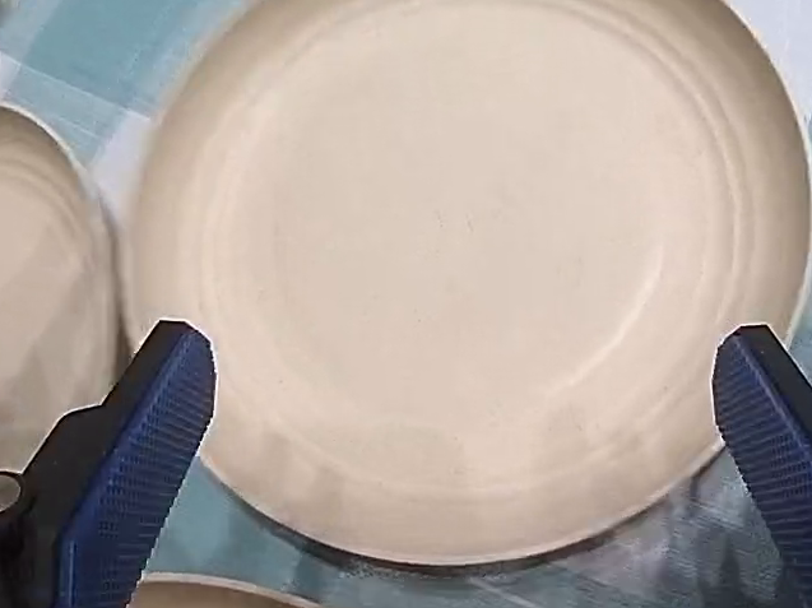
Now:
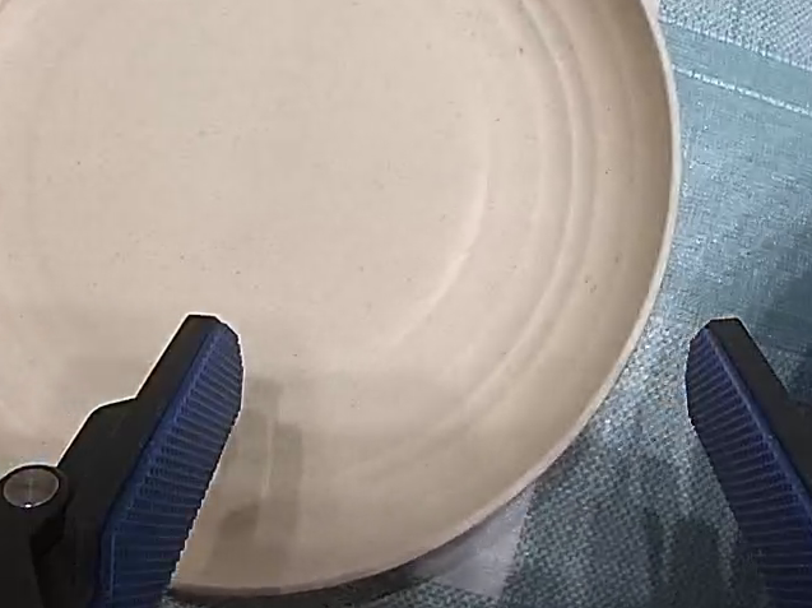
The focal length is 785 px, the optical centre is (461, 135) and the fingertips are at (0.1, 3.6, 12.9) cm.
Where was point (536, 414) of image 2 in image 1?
[684, 440]
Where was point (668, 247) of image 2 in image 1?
[803, 307]
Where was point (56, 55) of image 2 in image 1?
[308, 137]
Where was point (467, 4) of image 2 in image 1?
[652, 106]
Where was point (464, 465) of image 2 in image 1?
[620, 479]
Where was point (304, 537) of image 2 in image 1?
[483, 528]
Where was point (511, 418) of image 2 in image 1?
[664, 443]
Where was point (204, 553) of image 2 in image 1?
[400, 531]
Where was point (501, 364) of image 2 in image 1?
[662, 399]
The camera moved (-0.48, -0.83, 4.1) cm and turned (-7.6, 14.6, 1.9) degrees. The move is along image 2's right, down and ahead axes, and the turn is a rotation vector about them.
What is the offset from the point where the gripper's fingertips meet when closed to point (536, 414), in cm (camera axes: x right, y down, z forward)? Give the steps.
Match in image 1: (684, 440)
Lens distortion: too large to triangulate
Depth by eye ≈ 15.2 cm
Right of the camera ≈ 1.5 cm
Down from the camera ≈ 5.7 cm
Offset = (right, down, depth) − fingertips = (1.5, 5.7, 15.2) − (0.1, 3.6, 12.9) = (1.4, 2.1, 2.3) cm
Between the fingers? no
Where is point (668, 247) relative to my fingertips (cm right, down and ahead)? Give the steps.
Match in image 1: (803, 307)
Lens distortion: too large to triangulate
Depth by eye ≈ 15.0 cm
Right of the camera ≈ 4.1 cm
Down from the camera ≈ 2.2 cm
Offset = (right, down, depth) − fingertips = (4.1, 2.2, 15.0) − (0.1, 3.6, 12.9) = (4.0, -1.4, 2.1) cm
Between the fingers? no
